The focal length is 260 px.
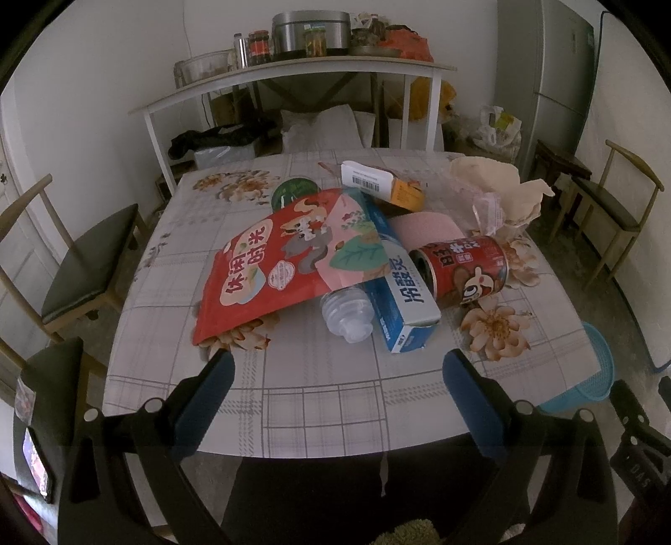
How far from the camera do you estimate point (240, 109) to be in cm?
128.6

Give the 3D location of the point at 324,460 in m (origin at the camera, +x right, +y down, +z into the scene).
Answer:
(-0.009, 0.150, 0.181)

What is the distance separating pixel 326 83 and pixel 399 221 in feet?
5.337

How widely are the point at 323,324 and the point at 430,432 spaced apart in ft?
0.455

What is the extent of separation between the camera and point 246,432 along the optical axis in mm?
175

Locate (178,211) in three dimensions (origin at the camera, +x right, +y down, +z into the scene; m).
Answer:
(-0.305, -0.140, 0.422)

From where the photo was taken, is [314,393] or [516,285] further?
[516,285]

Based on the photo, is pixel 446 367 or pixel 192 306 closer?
pixel 446 367

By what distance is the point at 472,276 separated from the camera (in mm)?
208

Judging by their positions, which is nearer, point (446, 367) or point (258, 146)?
point (446, 367)

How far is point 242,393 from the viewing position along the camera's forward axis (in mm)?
198

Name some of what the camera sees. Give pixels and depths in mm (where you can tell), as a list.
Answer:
- table (294, 403): 193 mm
- clear plastic bottle (346, 312)
- green lid (294, 191): 294 mm
- blue basket (605, 367)
- pink roll (424, 224): 299 mm
- red can (466, 268): 207 mm

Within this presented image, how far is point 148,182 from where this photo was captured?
4.194ft

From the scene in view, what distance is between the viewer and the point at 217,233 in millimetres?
357

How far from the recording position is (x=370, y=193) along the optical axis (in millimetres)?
280

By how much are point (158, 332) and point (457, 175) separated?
470mm

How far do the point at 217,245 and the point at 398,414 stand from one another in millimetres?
310

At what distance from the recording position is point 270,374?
0.211 metres
